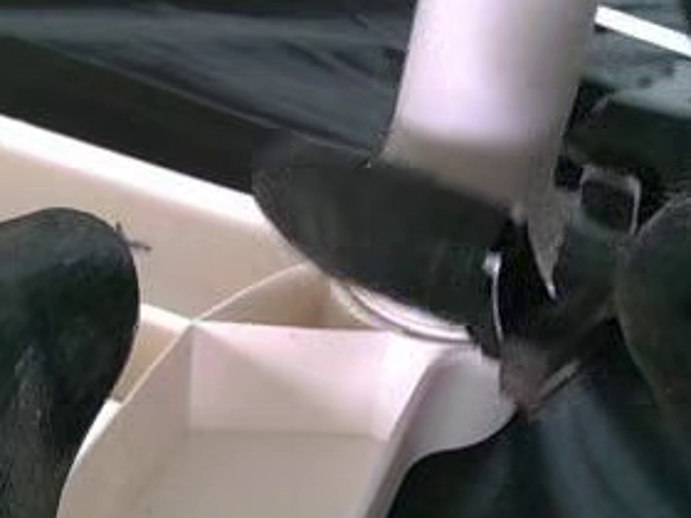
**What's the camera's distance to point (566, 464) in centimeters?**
25.0cm.

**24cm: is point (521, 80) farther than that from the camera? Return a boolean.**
False

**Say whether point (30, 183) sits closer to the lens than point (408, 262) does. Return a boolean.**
False

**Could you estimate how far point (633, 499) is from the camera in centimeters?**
24.5cm.

